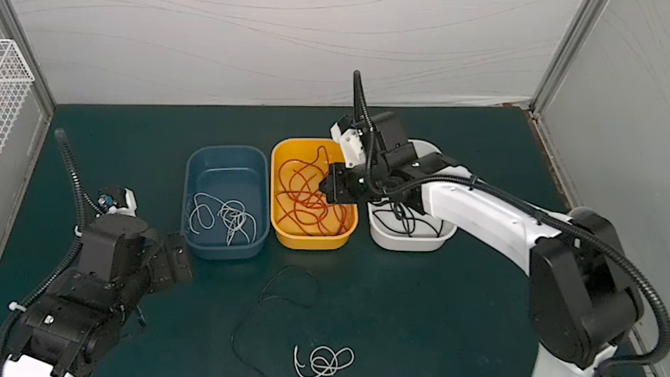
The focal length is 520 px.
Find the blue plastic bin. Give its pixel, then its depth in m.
(225, 194), 1.062 m
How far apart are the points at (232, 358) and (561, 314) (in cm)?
54.5
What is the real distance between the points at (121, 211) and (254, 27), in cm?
58.4
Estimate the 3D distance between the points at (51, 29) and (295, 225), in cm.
65.4
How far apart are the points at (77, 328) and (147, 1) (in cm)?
72.5
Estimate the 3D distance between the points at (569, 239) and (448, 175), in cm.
16.7
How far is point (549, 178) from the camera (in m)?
1.117
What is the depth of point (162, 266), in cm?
66.8
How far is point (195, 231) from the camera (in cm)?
100.4
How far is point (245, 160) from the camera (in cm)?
106.5
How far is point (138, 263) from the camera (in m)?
0.563
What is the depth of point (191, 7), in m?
1.047
